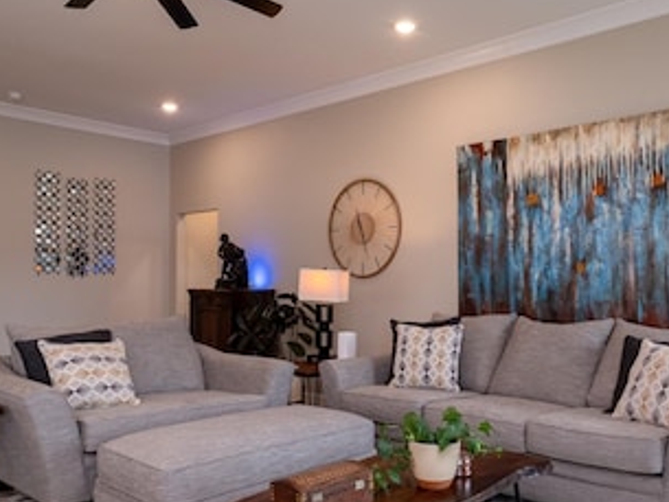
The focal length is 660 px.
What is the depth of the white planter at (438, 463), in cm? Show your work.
Endpoints: (409, 463), (459, 463)
Actual size ≈ 18.3 cm
Apparent size = 459 - 409 = 50 px
Depth = focal length · actual size / apparent size = 660 · 18.3 / 50 = 241.6 cm
